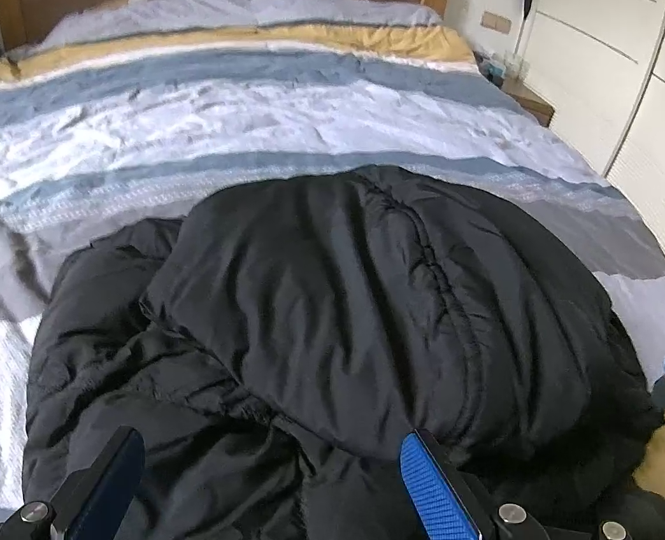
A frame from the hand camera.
### Tell me how far into the scene point (376, 351) sits, measured from the camera. I need it in cm. Format: JSON
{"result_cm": 16.3}

### Is point (278, 42) or point (447, 504) the nearer one? Format: JSON
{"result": "point (447, 504)"}

### Roughly how far is point (447, 504) from point (126, 492) in the actual scene? I need it in cm. Format: JSON
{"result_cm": 8.0}

